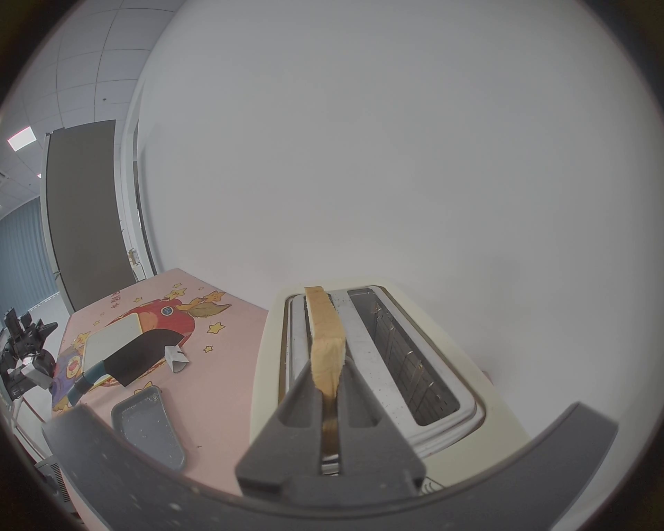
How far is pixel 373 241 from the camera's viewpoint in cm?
23.5

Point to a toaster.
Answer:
(442, 415)

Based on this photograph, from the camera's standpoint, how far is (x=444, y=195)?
0.175 meters

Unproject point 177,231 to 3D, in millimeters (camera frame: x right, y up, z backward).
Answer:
(-638, 140, -596)

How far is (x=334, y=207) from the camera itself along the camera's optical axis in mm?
247

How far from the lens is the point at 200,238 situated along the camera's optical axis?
1.602ft

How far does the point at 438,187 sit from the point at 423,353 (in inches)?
6.94

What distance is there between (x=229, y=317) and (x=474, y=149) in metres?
0.532

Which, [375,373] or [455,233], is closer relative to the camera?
[375,373]

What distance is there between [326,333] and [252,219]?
0.331 meters

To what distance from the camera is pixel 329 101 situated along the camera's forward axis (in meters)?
0.196

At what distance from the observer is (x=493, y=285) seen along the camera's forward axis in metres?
0.172

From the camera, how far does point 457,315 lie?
0.205m

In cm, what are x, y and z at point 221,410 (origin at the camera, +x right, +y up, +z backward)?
(-15.2, -20.0, -18.0)

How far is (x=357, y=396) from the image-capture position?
0.061m

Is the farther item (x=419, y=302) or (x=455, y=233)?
(x=419, y=302)

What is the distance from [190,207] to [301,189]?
1.544ft

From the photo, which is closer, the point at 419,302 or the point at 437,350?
the point at 437,350
